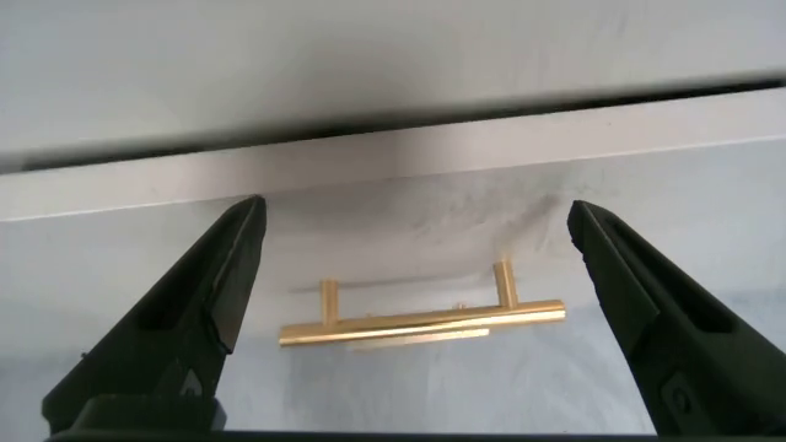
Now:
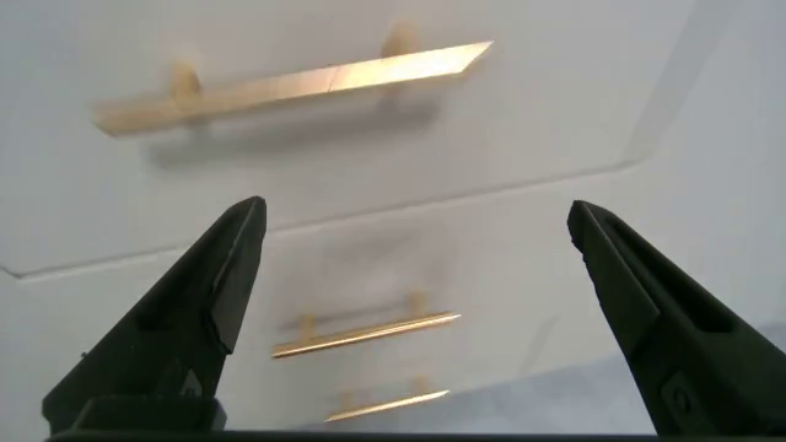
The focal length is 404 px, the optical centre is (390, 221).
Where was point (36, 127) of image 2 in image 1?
out of view
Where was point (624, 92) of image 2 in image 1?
out of view
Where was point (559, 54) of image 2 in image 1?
out of view
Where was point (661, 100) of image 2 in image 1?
out of view
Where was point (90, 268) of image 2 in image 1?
out of view
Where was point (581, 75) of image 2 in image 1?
out of view
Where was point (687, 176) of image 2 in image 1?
out of view
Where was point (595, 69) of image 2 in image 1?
out of view
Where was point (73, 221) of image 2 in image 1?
out of view
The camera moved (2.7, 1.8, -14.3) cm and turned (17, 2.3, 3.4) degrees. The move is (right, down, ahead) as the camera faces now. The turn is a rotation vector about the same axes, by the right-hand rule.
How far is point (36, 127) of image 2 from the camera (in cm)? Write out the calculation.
In image 1: out of view, so can't triangulate
Depth by eye: about 18.5 cm
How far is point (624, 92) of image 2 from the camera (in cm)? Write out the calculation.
In image 1: out of view, so can't triangulate
Depth by eye: about 24.8 cm
